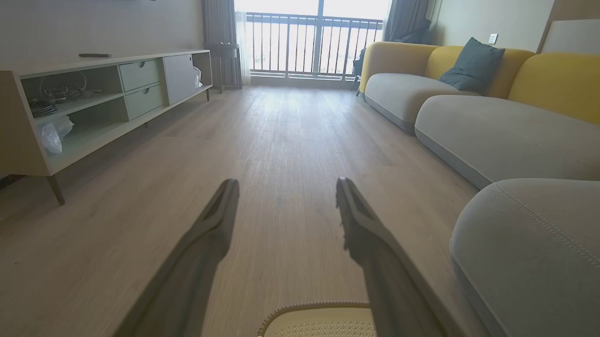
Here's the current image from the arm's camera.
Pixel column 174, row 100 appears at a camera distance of 1.71 m.
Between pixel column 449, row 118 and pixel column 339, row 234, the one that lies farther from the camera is pixel column 449, row 118.
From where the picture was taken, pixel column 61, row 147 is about 0.92 m away.
